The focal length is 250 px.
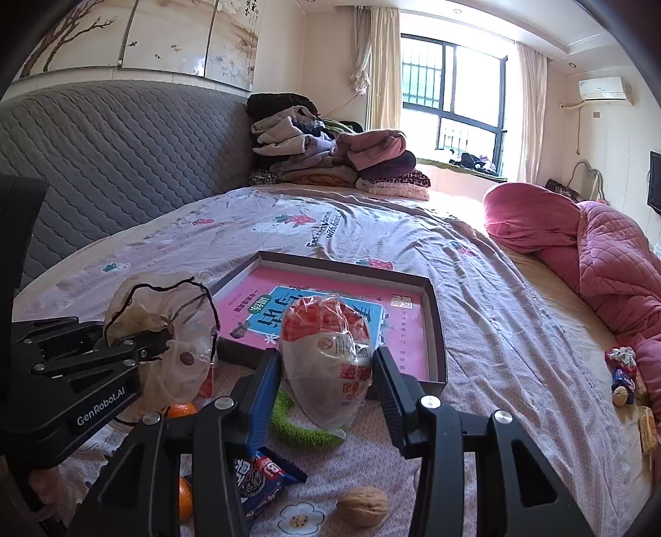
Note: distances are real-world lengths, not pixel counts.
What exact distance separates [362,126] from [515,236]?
2.306 m

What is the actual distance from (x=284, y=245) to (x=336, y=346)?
453 millimetres

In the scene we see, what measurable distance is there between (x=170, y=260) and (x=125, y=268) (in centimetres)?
10.6

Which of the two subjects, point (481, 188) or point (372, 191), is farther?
point (481, 188)

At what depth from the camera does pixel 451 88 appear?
7.554 ft

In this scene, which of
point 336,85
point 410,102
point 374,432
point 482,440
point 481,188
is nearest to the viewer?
point 482,440

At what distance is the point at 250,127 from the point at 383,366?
5.204 ft

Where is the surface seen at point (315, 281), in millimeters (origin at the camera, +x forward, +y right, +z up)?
(416, -21, 12)

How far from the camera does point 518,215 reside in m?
0.638

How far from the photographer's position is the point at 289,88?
196.6 centimetres

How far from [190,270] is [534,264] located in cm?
90.1

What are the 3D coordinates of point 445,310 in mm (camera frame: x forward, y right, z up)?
(368, 184, -33)

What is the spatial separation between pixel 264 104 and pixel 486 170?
8.424 feet

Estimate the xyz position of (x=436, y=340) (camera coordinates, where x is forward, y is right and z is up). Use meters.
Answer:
(0.281, 0.130, -0.061)

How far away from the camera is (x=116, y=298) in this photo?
0.124 meters

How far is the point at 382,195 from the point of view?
1169mm

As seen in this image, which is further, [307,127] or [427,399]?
[307,127]

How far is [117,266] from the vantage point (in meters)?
0.395

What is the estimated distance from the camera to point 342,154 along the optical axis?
1.242m

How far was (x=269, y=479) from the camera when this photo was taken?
13.3cm

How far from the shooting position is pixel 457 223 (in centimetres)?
72.8

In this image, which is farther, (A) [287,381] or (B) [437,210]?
(B) [437,210]

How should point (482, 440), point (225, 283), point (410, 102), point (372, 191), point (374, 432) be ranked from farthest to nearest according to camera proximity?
point (410, 102)
point (372, 191)
point (225, 283)
point (374, 432)
point (482, 440)
